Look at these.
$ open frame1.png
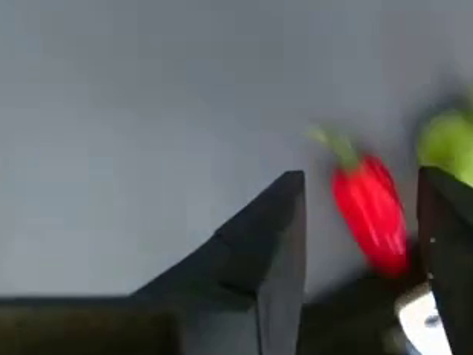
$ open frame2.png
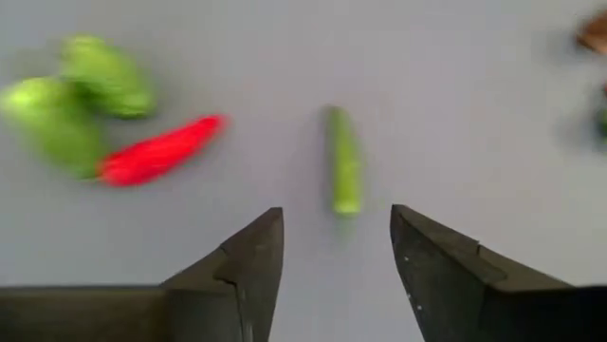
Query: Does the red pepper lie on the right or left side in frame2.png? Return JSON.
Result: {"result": "left"}
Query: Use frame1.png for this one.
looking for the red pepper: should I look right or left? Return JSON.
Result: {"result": "right"}
